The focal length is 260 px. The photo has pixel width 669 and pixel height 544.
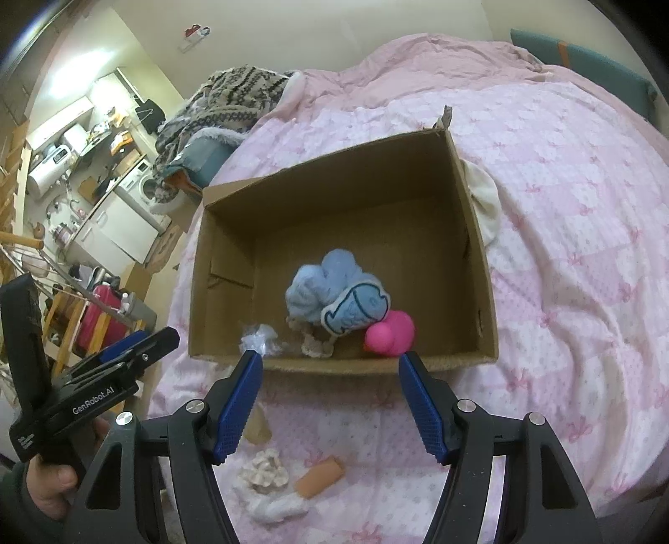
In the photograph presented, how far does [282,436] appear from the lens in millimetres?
243

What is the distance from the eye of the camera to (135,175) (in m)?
2.051

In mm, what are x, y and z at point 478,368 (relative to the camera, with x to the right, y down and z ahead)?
(134, 72, 201)

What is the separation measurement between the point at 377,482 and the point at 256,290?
283 mm

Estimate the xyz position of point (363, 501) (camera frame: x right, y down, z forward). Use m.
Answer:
(0.027, 0.184, 0.169)

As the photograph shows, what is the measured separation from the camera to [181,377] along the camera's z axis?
348 mm

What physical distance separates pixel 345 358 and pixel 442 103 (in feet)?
2.301

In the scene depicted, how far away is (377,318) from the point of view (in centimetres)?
23.3

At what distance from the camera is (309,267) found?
0.242m

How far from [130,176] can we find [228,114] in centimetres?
248.7

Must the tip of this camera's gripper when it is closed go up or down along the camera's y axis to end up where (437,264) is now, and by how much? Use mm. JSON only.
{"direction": "up", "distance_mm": 63}

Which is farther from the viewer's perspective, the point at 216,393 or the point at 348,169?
the point at 348,169

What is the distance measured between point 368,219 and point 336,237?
45 millimetres

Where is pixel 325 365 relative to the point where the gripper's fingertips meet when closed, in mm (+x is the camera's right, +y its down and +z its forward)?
(-7, 23, 69)

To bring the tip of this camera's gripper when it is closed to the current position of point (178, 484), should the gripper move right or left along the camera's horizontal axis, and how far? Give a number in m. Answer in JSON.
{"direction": "left", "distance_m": 0.039}

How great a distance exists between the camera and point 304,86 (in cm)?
83.7

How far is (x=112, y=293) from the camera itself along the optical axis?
146.0 cm

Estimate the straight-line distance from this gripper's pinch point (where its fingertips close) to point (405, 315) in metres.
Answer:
0.130

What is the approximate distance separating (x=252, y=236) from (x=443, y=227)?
0.857 feet

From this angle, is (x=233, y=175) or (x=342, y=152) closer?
(x=342, y=152)

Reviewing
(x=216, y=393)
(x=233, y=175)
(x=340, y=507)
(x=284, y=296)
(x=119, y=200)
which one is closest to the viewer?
(x=216, y=393)

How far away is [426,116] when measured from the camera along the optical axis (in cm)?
49.1

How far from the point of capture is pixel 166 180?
0.497 meters

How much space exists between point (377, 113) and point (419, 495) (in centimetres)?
88.6

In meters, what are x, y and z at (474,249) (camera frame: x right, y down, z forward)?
(0.102, -0.030, 0.164)

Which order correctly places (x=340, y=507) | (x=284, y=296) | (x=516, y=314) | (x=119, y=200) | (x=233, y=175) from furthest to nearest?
(x=119, y=200) → (x=233, y=175) → (x=284, y=296) → (x=516, y=314) → (x=340, y=507)

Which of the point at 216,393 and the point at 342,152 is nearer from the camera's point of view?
the point at 216,393
